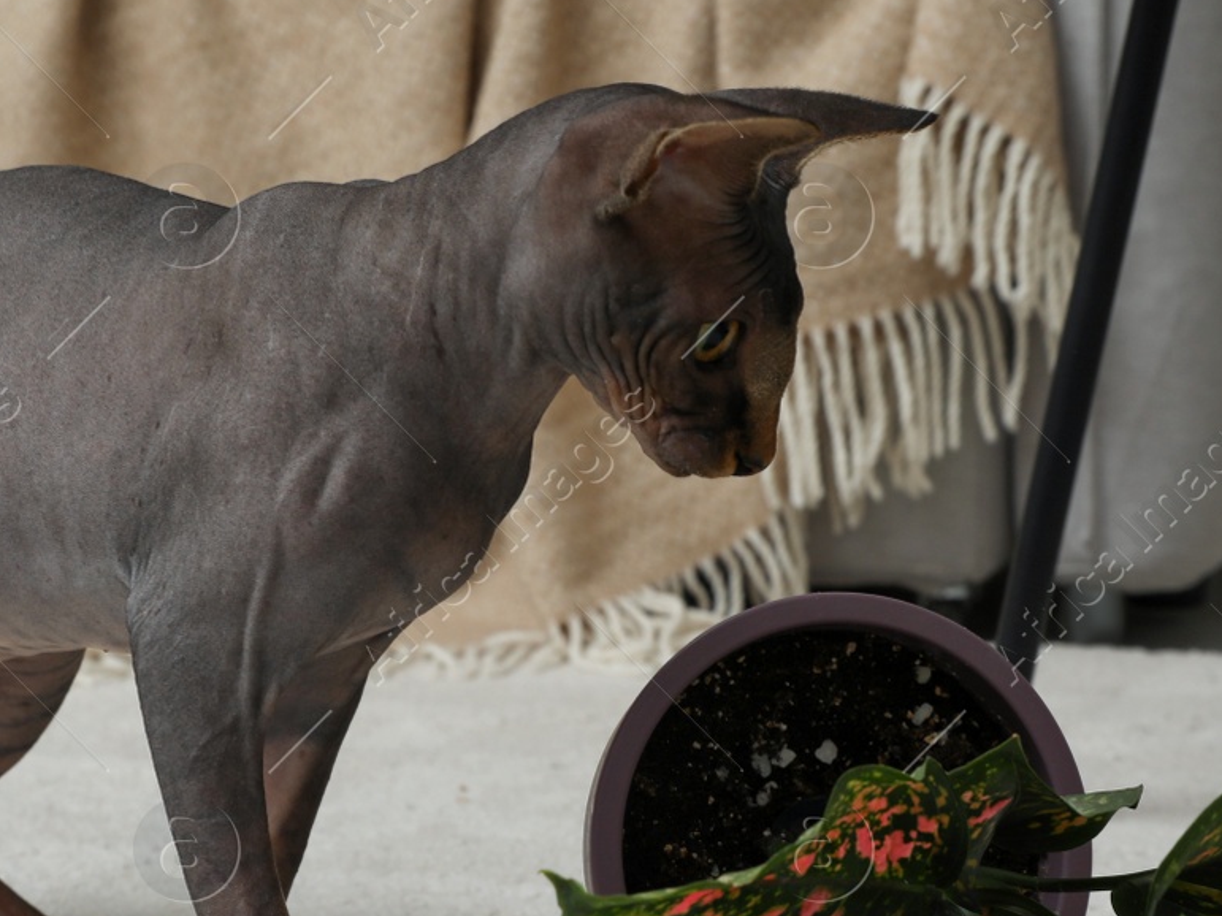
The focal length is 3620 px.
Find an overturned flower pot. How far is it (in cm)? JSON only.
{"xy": [794, 745], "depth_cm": 110.6}
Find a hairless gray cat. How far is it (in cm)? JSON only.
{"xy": [157, 504], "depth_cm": 103.5}
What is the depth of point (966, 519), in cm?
168.0
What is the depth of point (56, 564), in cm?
105.7
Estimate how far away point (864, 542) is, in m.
1.707
